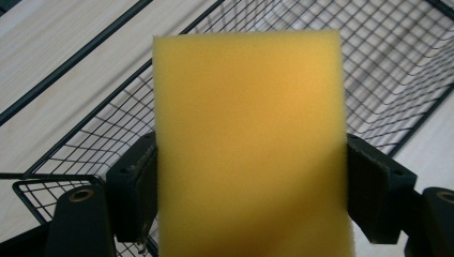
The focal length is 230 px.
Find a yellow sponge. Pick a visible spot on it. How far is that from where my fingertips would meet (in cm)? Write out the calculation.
Where the fingertips would meet: pixel (246, 144), depth ≈ 11.4 cm
Yellow sponge: pixel (248, 145), depth ≈ 7.7 cm
Ahead = object depth − fingertip depth = 7.7 − 11.4 = -3.7 cm
Right of the fingertips ≈ -0.2 cm
Down from the fingertips ≈ -0.2 cm
Straight-line distance = √(ahead² + right² + down²) = √((-3.7)² + (-0.2)² + (-0.2)²) = 3.7 cm
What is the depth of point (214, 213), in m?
0.08
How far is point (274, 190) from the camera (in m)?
0.08
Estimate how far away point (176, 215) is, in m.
0.08
